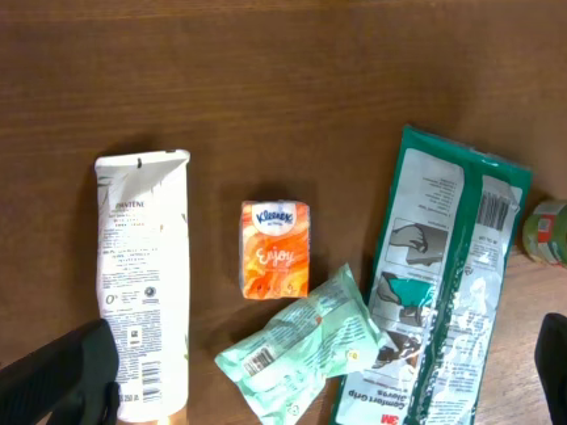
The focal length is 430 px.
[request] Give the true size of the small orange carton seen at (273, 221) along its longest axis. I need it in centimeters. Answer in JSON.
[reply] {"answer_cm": 7.5}
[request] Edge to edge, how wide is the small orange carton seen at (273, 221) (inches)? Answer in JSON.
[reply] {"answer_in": 2.1}
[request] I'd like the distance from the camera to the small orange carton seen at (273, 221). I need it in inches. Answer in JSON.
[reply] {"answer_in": 13.1}
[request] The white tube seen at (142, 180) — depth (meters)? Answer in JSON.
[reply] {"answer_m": 0.311}
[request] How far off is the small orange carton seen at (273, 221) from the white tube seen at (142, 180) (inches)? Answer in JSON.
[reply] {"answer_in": 4.0}
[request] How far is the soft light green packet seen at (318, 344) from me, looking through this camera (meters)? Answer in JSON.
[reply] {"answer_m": 0.331}
